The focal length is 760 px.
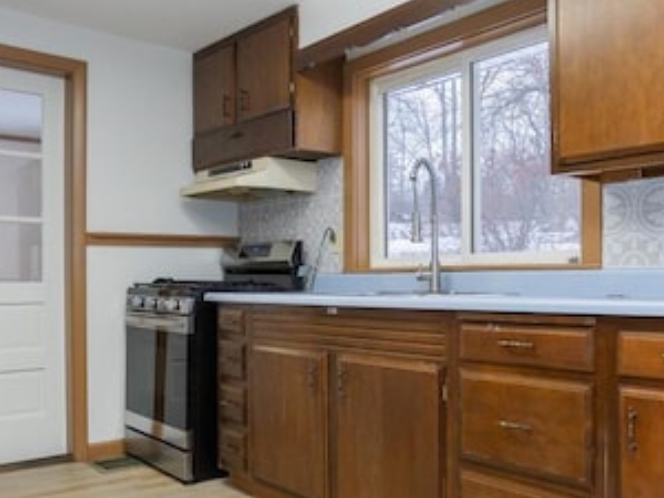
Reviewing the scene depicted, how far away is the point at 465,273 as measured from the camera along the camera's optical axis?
3.07m

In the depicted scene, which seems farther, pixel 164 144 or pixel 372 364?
pixel 164 144

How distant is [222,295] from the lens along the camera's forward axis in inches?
141

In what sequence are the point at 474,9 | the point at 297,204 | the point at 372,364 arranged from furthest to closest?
1. the point at 297,204
2. the point at 474,9
3. the point at 372,364

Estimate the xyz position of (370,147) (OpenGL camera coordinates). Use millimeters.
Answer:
(203, 492, -3781)

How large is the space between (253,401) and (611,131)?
1942mm

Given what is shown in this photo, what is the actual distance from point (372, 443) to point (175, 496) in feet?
4.13

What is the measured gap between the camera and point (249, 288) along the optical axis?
12.8 ft

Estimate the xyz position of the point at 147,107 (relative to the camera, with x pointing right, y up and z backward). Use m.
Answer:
(-1.00, 0.77, -4.50)

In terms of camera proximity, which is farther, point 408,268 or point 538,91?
point 408,268

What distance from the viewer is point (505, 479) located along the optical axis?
2.09 meters

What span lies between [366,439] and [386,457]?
120mm

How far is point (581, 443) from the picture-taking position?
187 centimetres

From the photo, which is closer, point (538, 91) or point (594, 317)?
point (594, 317)

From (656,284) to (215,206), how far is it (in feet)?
9.75

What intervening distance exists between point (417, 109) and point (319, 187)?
73 centimetres

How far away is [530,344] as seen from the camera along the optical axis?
2.03 metres

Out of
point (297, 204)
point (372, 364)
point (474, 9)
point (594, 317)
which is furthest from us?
point (297, 204)

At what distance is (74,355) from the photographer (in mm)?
4235

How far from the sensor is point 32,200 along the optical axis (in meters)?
4.29

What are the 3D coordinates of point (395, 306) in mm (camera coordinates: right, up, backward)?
(214, -193, -2509)

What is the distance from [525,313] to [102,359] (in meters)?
2.89

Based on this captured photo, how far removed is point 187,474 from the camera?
11.9ft
